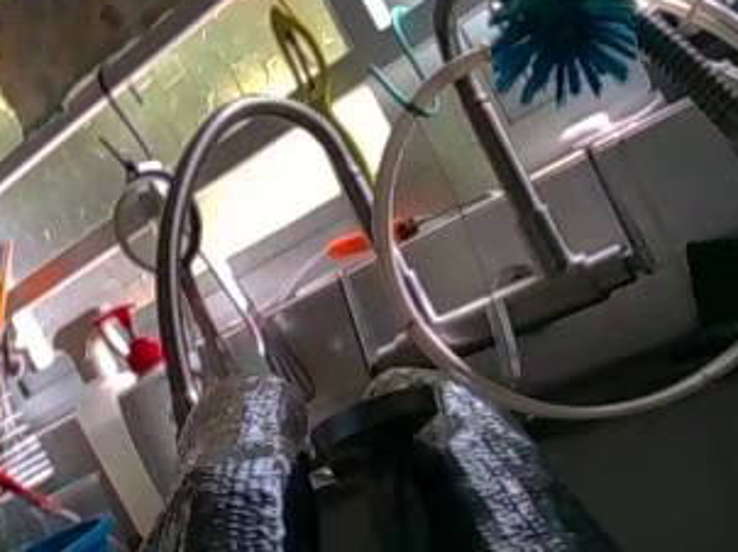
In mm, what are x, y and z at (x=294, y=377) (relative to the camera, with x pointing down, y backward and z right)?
(77, -742, -59)

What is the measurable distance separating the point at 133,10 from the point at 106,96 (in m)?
0.074

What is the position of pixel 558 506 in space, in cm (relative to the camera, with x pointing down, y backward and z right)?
(1.7, -7.1, 1.3)

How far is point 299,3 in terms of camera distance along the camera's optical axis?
699mm

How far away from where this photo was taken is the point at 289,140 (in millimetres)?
733

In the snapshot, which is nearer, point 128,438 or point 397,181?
point 397,181

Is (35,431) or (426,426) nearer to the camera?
(426,426)

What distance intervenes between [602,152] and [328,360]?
0.252m

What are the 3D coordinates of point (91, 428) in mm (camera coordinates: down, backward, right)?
(131, -807, -240)

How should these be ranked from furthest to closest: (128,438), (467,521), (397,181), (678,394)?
(128,438)
(397,181)
(678,394)
(467,521)

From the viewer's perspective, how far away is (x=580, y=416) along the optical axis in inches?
22.26

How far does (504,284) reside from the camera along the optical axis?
2.138ft

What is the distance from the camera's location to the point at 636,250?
0.562m

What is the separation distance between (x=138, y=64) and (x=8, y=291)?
277 mm

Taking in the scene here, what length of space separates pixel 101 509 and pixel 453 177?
0.433 metres

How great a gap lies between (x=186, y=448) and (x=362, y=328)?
594 mm

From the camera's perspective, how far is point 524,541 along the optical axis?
0.220ft

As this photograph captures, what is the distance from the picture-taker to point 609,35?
1.326 feet

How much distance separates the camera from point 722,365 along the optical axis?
0.527 metres

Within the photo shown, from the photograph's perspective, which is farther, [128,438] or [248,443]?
[128,438]

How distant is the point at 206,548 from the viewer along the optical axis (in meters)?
0.064

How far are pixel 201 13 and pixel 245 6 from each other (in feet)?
0.109

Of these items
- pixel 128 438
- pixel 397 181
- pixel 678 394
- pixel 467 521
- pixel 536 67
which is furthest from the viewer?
pixel 128 438
